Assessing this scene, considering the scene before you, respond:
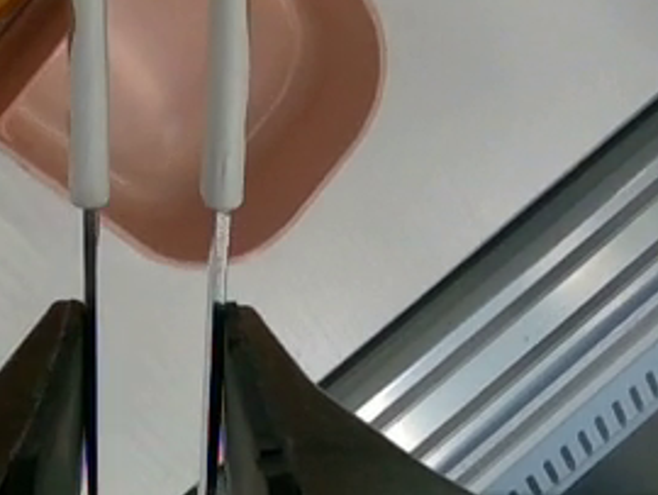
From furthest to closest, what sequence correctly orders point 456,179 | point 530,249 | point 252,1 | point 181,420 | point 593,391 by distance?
point 593,391, point 530,249, point 456,179, point 181,420, point 252,1

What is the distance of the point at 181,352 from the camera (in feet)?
1.149

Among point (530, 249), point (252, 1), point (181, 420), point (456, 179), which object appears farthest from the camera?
point (530, 249)

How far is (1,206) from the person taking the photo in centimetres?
29.3

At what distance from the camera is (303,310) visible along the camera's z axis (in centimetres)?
37.2

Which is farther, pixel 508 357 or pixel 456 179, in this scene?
pixel 508 357

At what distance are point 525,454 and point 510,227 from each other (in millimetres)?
118

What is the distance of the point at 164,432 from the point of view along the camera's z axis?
0.360 m

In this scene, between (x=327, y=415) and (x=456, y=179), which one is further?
(x=456, y=179)

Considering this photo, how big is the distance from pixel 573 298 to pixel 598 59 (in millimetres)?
107

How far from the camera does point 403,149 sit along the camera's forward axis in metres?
0.367

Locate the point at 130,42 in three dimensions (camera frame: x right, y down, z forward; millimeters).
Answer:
(-63, -65, 295)

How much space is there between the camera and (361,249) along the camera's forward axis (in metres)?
0.375

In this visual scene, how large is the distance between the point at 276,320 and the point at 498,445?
143 millimetres

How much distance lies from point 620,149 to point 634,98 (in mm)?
22

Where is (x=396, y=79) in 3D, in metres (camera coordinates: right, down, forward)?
(0.024, -0.062, 0.353)

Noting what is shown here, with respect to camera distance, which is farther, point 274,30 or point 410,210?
point 410,210

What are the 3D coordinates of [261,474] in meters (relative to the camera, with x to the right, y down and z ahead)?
(-0.006, 0.020, 0.086)

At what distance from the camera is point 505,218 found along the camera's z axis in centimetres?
40.8

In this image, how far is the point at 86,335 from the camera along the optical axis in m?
0.125

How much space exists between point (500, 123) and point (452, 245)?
5.2cm

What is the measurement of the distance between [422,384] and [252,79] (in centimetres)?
16.4

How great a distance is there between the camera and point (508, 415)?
450mm
